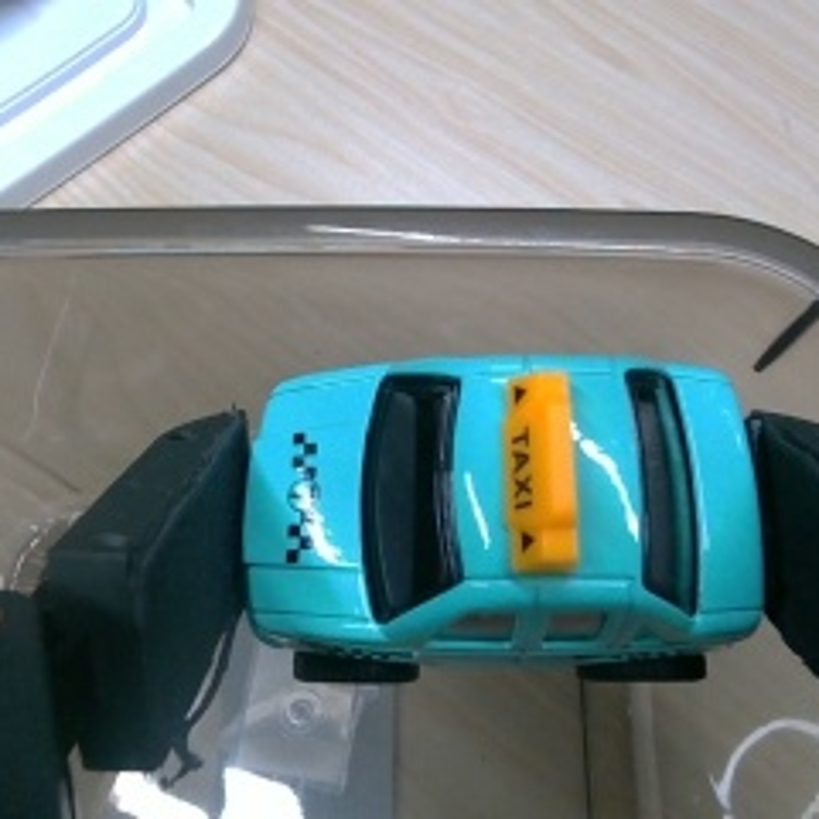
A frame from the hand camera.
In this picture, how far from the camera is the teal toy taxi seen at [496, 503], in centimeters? 8.0 cm.
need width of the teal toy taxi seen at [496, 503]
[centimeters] 3.4 cm.
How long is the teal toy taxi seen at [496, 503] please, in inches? 2.3 in.
